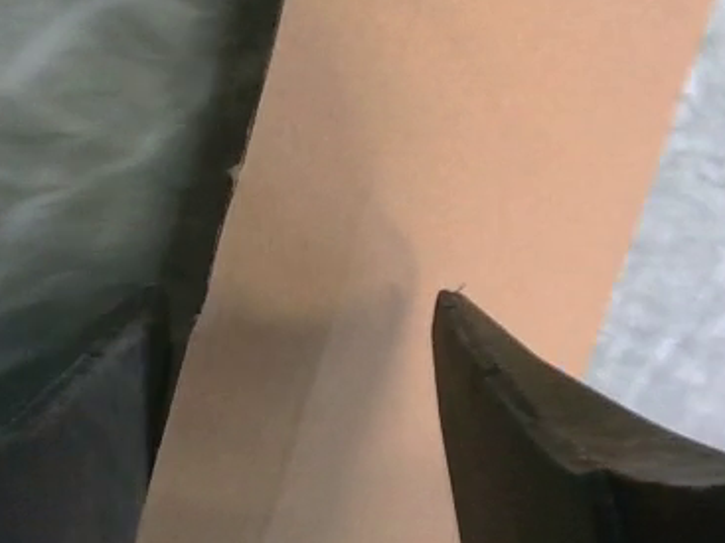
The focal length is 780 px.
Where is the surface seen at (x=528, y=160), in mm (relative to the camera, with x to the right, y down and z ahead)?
(40, -27, 187)

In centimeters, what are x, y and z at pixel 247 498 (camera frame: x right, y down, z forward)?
(-2.3, 4.5, 15.8)

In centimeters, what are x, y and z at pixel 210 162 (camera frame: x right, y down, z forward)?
(-3.3, -2.3, 16.4)

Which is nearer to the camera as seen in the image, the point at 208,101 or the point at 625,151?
the point at 208,101

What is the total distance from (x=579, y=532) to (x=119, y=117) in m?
0.114

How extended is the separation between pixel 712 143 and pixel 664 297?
0.073 metres

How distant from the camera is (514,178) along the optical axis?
0.607ft

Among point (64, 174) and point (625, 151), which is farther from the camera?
point (625, 151)

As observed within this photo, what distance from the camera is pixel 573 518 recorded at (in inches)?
2.63

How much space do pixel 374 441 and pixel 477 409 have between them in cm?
7.7

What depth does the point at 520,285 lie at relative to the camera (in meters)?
0.202

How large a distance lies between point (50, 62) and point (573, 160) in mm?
129

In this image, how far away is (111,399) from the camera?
0.110m

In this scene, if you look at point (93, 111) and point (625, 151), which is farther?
point (625, 151)

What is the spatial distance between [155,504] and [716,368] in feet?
1.296

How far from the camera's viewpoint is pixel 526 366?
106mm

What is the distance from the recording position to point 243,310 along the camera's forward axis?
140mm

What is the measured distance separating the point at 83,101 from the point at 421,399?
0.337ft

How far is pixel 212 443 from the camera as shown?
0.480ft

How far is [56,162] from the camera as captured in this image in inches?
5.50

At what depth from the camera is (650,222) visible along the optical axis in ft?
1.076

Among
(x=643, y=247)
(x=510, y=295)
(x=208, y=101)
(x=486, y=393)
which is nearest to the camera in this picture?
(x=486, y=393)

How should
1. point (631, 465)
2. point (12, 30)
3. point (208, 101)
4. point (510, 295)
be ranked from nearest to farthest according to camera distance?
point (631, 465), point (12, 30), point (208, 101), point (510, 295)
